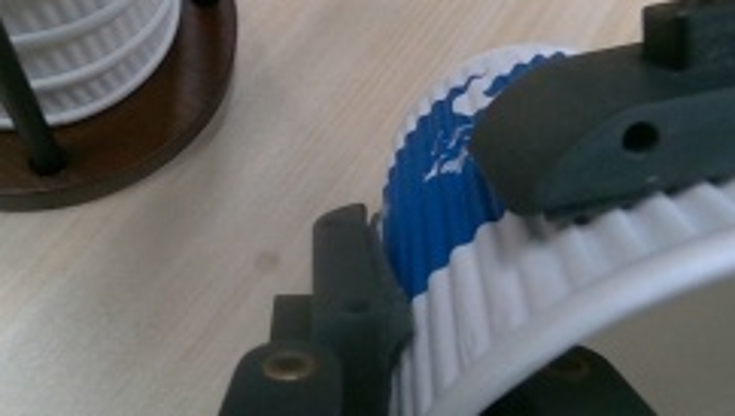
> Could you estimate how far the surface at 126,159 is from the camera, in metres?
0.158 m
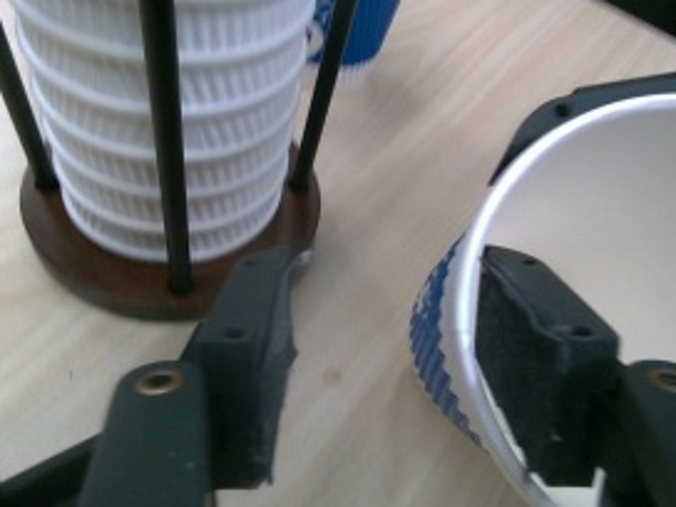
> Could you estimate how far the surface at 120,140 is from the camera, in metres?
0.138 m
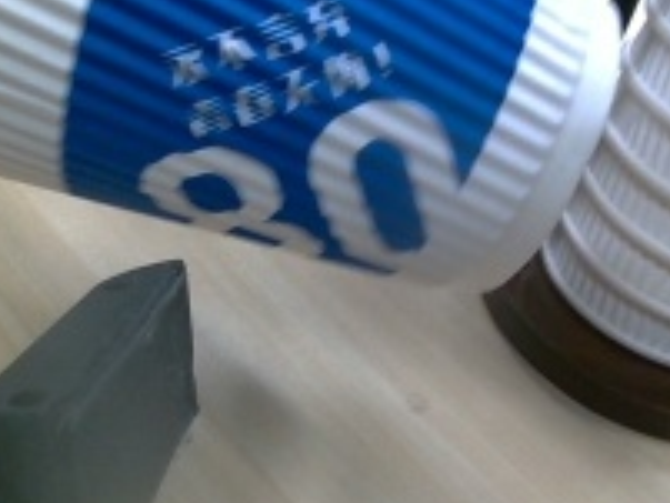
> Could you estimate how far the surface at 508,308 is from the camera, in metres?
0.203 m
